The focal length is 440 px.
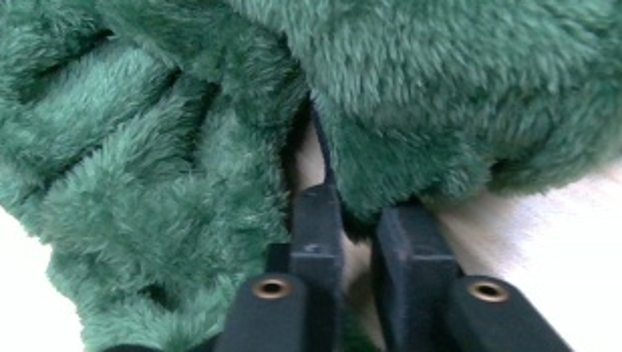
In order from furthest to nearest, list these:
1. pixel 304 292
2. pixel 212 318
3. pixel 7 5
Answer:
pixel 7 5 → pixel 212 318 → pixel 304 292

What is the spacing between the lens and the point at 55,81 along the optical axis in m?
0.12

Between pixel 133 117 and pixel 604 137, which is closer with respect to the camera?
pixel 604 137

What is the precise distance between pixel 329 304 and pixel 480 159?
3.8 centimetres

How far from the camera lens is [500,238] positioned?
0.385 feet

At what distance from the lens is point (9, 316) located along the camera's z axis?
0.13m

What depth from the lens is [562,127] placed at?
0.07m

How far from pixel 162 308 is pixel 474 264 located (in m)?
0.08

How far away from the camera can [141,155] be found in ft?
0.34

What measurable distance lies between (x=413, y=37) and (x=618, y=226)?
0.286 ft

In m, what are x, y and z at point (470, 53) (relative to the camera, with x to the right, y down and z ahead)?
(0.024, -0.018, 0.066)

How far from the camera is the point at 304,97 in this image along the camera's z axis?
11.3cm

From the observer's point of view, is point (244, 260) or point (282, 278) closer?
point (282, 278)

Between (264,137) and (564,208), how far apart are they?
83 millimetres

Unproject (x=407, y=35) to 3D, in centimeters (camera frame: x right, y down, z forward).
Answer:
(1.5, -2.2, 6.8)

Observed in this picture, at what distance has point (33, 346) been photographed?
0.397 ft

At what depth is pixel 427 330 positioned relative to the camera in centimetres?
7.3

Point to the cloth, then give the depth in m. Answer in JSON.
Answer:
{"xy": [445, 45], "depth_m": 0.066}
